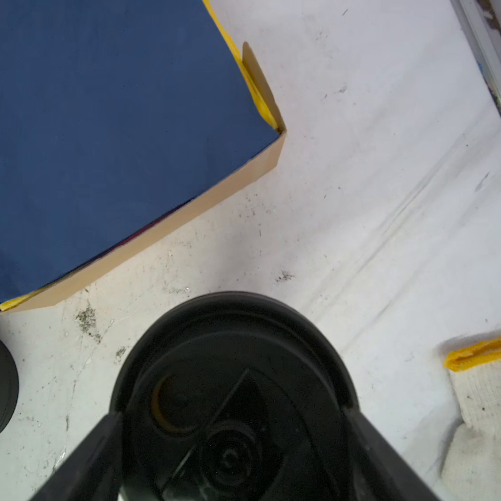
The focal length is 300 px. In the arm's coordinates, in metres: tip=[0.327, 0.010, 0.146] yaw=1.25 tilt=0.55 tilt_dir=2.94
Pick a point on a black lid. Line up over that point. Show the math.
Black lid: at (232, 414)
Going straight down, the gripper lands at: (231, 429)
Gap right in the image ≈ 0.001 m
Gap up in the image ≈ 0.007 m
Image right, in the arm's axes = (cos(yaw), sin(yaw)) = (cos(1.25), sin(1.25)) = (0.315, 0.949)
Image up, in the arm's axes = (-sin(yaw), cos(yaw)) = (-0.949, 0.315)
Move = gap right × image right + gap up × image up = 0.001 × (0.315, 0.949) + 0.007 × (-0.949, 0.315) = (-0.006, 0.003) m
Target = tip + move = (0.327, 0.010) + (-0.006, 0.003) = (0.321, 0.013) m
Length of the move = √((-0.006)² + 0.003²) = 0.007 m
Lined up already (within 0.02 m)? 0.007 < 0.02, so yes
